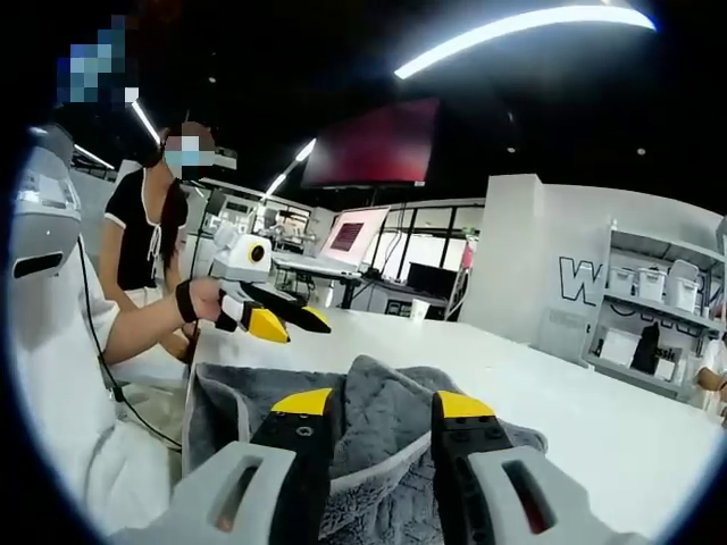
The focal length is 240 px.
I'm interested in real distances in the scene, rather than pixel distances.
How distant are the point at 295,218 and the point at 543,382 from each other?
639.0 centimetres

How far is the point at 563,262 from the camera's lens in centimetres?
207.9

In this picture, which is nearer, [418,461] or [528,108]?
[418,461]

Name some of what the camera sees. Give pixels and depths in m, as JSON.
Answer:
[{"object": "towel", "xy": [386, 380], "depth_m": 0.280}]

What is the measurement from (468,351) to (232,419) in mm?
638

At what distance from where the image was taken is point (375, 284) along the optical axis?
2.56 meters

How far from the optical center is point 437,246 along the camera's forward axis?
4283 millimetres

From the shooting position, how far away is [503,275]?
248.5cm

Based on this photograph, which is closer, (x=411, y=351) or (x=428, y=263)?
(x=411, y=351)

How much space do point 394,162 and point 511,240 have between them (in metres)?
2.34

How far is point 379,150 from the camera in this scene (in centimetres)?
71.1

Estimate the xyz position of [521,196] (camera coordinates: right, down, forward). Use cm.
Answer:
(174.1, -105.4, 238.4)

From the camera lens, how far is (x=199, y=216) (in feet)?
15.72

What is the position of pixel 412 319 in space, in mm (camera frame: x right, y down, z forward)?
(137, 139, 923)

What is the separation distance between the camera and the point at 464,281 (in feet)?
9.04

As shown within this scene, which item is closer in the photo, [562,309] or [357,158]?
[357,158]

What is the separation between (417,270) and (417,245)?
2.599 feet

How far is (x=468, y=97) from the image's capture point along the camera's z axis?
1.73 metres
